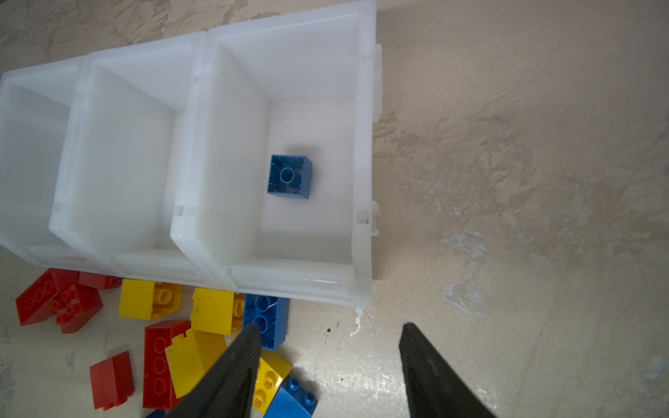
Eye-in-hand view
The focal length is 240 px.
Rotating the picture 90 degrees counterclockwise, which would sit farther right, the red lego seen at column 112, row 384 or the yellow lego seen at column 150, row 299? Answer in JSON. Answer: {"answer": "the red lego"}
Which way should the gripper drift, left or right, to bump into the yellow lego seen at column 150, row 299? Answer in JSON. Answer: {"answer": "left"}
